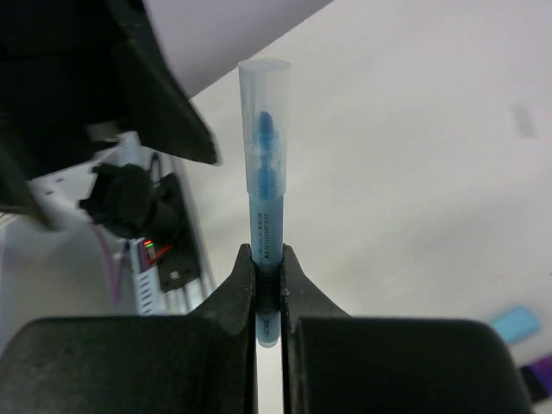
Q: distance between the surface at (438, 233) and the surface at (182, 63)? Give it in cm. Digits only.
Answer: 55.0
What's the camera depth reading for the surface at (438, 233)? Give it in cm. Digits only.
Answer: 36.7
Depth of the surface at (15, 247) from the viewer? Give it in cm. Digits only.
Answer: 69.9
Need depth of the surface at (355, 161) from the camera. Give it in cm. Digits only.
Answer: 44.3
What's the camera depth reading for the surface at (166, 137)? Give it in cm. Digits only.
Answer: 15.1
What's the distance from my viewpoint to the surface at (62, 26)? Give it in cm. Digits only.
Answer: 14.5
